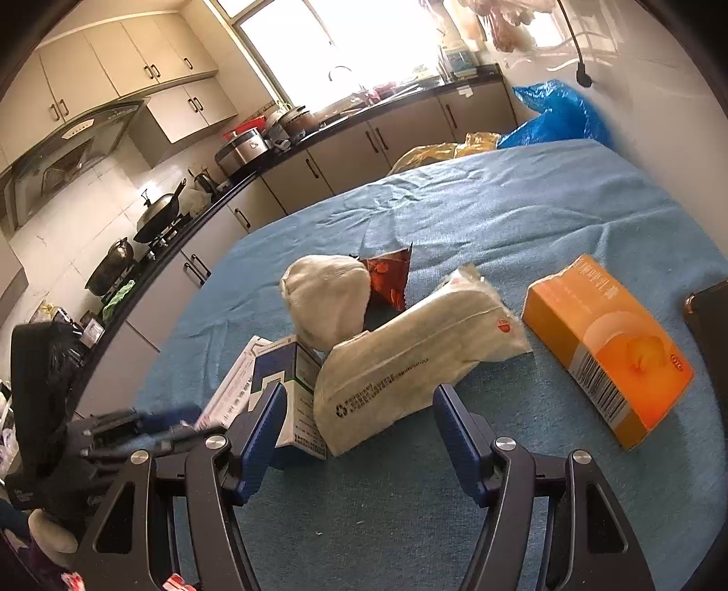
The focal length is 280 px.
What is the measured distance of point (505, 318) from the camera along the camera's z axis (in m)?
0.135

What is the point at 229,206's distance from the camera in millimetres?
1251

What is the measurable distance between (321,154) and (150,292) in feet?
3.569

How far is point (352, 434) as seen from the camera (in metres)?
0.132

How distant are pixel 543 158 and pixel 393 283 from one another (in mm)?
295

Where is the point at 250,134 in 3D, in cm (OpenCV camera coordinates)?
(-65.1, -107.8, 133.7)

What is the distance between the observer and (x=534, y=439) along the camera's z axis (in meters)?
0.103

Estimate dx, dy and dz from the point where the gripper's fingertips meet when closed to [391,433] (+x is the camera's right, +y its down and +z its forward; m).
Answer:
(0.017, 0.028, 0.012)

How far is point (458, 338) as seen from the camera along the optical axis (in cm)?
13.5

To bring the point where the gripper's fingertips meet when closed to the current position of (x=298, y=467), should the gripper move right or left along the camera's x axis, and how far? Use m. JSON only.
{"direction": "left", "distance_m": 0.038}

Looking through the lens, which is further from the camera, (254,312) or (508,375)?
(254,312)

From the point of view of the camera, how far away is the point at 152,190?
1.290m

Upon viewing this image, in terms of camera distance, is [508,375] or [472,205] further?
[472,205]

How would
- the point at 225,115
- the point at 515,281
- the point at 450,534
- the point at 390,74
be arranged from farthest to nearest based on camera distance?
the point at 225,115 → the point at 390,74 → the point at 515,281 → the point at 450,534

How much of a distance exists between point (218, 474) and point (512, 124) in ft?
4.990

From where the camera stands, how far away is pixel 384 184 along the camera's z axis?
39.6 centimetres

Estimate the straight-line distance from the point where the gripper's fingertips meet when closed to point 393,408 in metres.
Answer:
0.019

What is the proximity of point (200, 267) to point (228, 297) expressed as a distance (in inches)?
34.86

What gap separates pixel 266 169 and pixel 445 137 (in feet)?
3.356

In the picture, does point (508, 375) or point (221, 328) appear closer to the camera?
point (508, 375)

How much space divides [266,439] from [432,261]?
18.8cm

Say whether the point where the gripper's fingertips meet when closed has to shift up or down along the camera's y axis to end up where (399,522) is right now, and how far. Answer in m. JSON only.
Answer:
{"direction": "down", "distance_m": 0.063}

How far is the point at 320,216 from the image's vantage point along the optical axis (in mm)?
422

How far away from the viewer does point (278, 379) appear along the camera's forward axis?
157 mm

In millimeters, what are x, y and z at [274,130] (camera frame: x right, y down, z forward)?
(-576, -1251, 1546)

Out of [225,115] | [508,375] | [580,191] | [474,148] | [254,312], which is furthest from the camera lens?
[225,115]

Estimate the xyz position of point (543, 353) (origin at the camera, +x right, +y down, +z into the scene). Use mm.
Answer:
(102, 22, 128)
